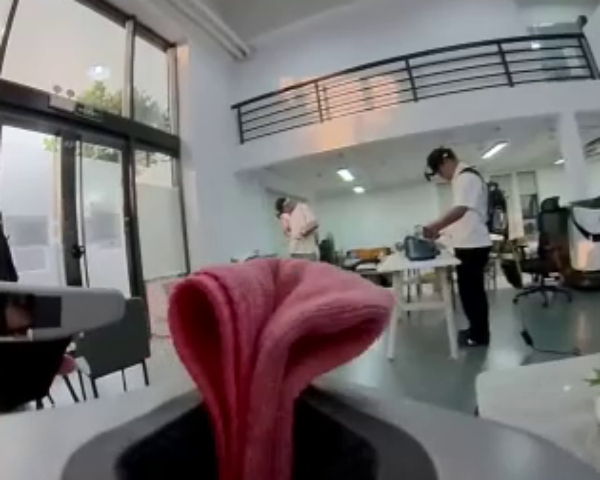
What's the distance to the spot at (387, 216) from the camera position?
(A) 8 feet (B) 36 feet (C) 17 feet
C
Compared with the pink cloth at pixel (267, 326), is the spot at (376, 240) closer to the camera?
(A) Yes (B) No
B
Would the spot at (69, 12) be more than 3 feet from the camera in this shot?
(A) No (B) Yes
B
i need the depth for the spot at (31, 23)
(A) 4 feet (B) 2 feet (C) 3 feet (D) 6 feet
D
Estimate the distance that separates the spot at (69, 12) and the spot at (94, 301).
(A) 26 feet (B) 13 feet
B
